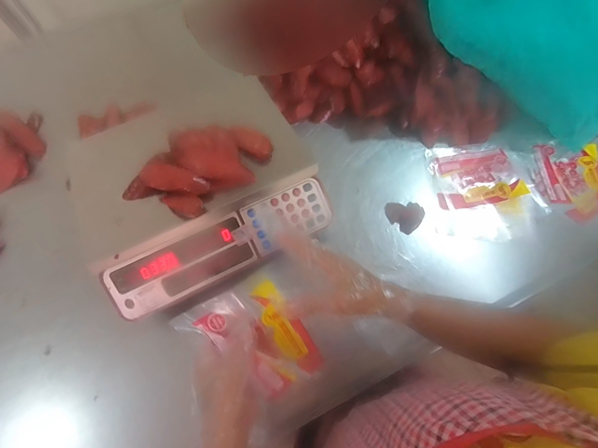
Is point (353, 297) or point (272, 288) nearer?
point (353, 297)

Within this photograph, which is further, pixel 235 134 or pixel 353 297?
pixel 235 134

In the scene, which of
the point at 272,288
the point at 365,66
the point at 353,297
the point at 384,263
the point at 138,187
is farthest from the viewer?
the point at 365,66

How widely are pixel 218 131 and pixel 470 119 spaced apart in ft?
1.577

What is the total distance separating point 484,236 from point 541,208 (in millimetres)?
124

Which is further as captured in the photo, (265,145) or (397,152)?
(397,152)

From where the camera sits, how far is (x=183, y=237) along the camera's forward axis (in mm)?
464

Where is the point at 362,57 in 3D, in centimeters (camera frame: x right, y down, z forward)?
(12.0, -31.5, 59.4)

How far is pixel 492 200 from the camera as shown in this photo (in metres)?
0.566

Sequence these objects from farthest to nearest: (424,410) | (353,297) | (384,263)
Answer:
1. (384,263)
2. (353,297)
3. (424,410)

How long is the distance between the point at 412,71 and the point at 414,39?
0.175 ft

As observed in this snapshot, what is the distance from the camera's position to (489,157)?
609 mm

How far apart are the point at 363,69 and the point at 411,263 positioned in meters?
0.377

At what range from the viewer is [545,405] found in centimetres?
22.6

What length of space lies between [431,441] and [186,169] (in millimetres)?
413

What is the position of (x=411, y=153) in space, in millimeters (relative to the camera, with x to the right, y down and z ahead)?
(223, -140, 621)

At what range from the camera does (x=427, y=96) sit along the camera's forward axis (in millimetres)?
590

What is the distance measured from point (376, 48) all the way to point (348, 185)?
10.48 inches

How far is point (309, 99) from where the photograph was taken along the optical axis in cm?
64.9

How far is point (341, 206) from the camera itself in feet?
1.920

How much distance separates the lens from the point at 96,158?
1.628 ft

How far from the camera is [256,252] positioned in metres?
0.487

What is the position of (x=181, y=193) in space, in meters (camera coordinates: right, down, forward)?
(-0.167, -0.043, 0.444)
